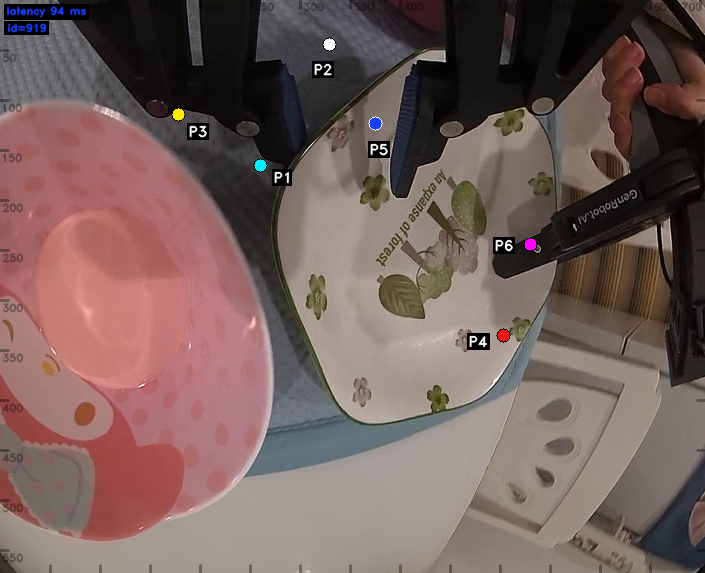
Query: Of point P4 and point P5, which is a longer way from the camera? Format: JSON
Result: {"estimate": "point P4"}
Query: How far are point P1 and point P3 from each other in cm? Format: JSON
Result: {"estimate_cm": 4.7}
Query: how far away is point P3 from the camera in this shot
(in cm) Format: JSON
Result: {"estimate_cm": 10.3}
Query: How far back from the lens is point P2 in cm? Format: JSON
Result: {"estimate_cm": 12.1}
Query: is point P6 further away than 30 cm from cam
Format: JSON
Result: {"estimate": false}
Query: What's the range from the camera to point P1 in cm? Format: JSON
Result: {"estimate_cm": 12.5}
